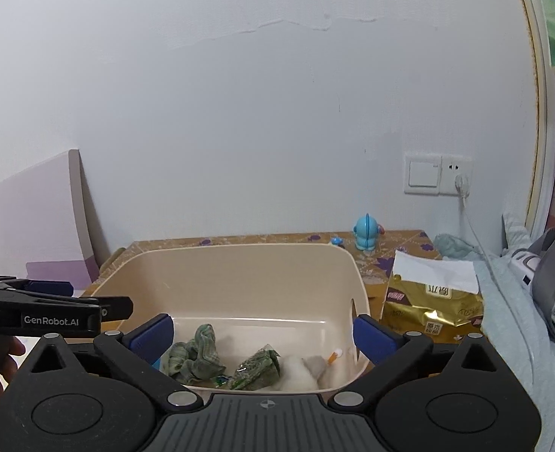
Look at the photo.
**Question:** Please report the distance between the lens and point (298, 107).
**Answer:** approximately 0.529 metres

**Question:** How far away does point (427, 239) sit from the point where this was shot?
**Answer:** approximately 0.553 metres

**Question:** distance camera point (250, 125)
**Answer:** approximately 0.554 metres

